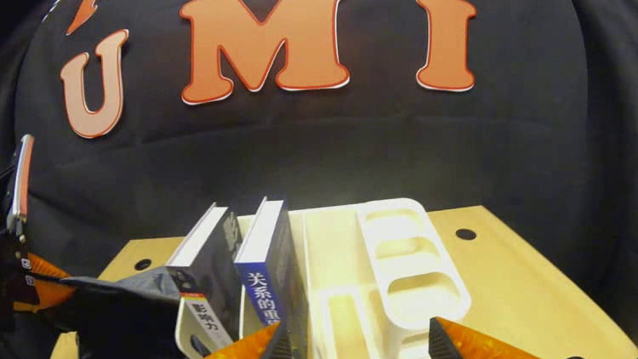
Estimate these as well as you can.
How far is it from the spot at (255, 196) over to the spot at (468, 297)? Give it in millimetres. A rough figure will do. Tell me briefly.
About 533 mm apart.
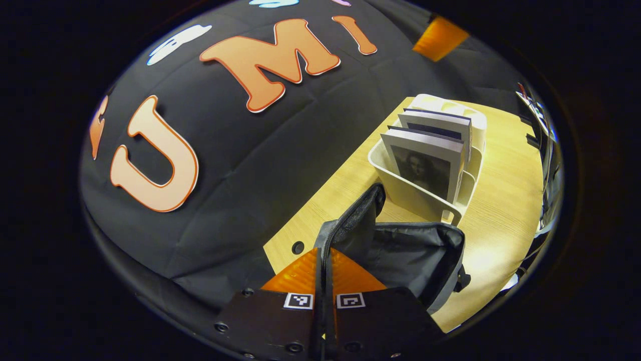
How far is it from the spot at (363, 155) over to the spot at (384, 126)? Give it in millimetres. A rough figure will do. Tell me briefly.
About 218 mm apart.
